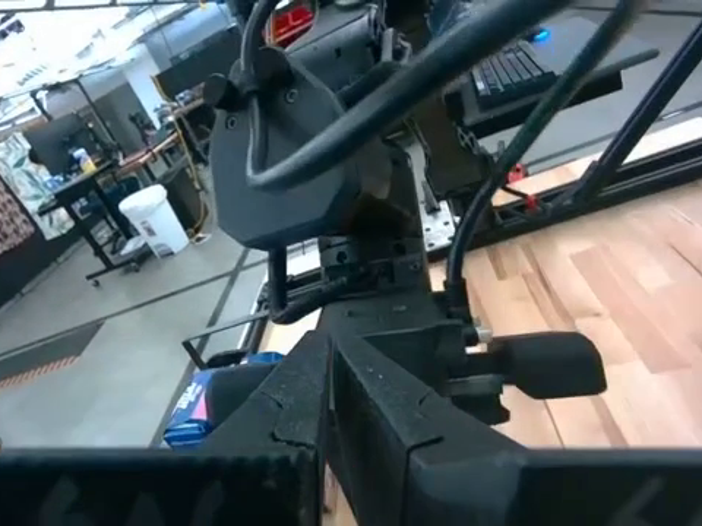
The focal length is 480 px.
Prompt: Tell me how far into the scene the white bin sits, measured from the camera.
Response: 4.28 metres

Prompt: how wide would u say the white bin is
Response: 0.37 metres

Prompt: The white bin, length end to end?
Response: 0.63 metres

